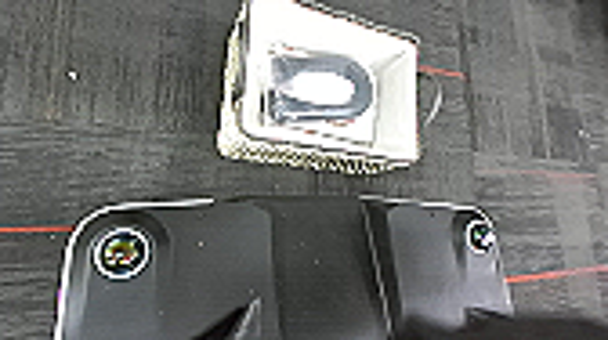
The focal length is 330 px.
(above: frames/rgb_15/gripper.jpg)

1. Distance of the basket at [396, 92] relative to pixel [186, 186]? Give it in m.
0.509 m
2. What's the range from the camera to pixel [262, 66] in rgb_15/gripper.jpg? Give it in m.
0.677 m
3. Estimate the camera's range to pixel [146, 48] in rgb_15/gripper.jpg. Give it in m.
0.670 m
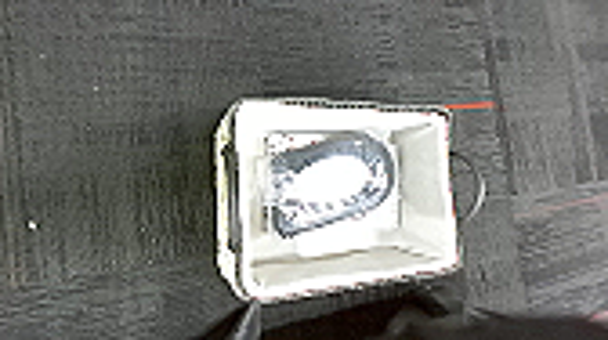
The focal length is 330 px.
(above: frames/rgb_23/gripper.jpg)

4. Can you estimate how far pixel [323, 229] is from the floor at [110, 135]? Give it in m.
0.420 m
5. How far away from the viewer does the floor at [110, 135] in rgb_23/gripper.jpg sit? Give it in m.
0.548 m
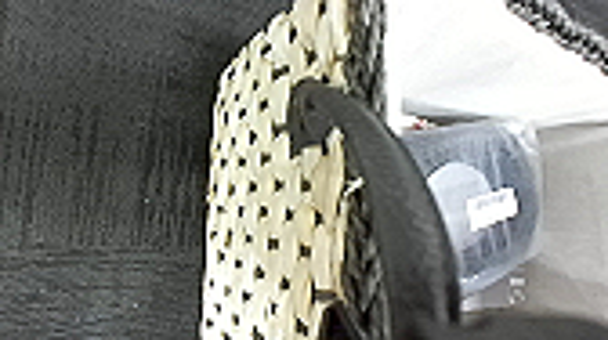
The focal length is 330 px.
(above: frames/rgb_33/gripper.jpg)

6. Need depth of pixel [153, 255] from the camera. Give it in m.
0.464 m
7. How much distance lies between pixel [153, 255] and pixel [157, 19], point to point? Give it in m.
0.333 m
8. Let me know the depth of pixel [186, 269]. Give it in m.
0.486 m
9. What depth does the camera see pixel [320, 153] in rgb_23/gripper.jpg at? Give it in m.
0.590 m
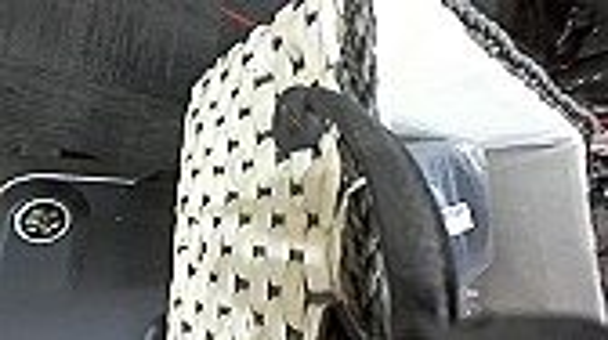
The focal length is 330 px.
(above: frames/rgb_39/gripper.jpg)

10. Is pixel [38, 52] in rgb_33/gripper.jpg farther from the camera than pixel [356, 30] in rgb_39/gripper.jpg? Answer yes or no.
yes
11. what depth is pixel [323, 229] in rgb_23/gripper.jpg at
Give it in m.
0.647 m
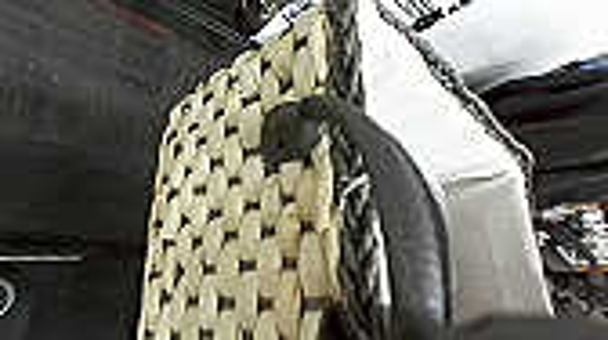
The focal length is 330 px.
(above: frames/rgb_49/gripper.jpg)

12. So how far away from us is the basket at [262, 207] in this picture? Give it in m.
0.165 m
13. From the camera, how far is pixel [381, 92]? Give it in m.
0.244 m
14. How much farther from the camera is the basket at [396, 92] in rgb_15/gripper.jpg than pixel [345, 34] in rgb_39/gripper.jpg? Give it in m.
0.595 m
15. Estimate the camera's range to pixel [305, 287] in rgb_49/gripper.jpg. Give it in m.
0.139 m
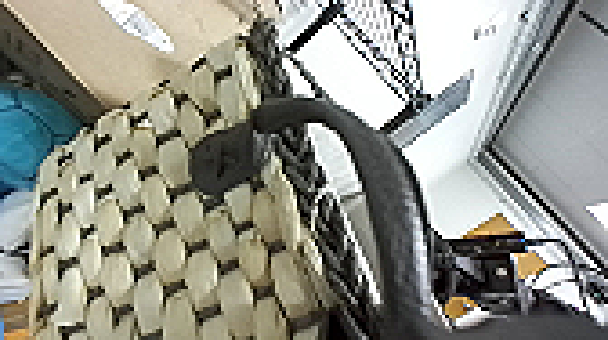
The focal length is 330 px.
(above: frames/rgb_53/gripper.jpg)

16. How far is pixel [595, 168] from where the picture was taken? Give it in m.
2.226 m
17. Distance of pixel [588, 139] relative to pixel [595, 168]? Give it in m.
0.279 m
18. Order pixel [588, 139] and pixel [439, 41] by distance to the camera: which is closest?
pixel [439, 41]
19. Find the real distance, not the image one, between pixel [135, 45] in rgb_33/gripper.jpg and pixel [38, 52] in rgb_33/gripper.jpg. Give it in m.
0.110 m
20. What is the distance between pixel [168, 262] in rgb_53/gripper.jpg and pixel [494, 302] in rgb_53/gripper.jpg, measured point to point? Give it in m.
0.419 m
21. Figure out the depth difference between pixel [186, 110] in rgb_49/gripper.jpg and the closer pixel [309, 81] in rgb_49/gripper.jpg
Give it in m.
0.074 m
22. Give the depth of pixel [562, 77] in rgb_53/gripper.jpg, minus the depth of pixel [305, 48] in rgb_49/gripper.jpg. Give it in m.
1.764 m
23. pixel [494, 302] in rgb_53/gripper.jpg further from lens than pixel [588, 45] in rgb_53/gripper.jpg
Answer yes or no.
no
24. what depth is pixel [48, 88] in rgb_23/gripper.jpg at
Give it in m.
0.523 m
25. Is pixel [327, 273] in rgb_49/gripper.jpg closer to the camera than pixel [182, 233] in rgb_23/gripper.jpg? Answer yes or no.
yes
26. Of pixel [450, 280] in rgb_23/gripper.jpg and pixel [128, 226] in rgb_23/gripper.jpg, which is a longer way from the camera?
pixel [450, 280] in rgb_23/gripper.jpg
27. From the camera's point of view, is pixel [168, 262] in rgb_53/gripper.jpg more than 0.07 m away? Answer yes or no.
yes
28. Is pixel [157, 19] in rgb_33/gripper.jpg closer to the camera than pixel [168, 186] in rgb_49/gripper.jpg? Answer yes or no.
no
